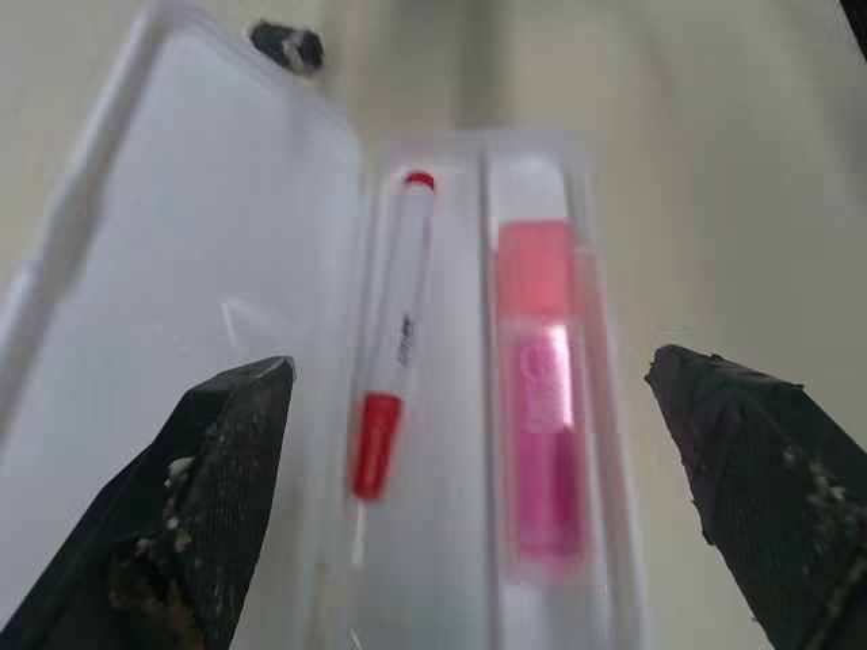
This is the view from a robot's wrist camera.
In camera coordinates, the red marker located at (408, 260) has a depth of 21 cm.
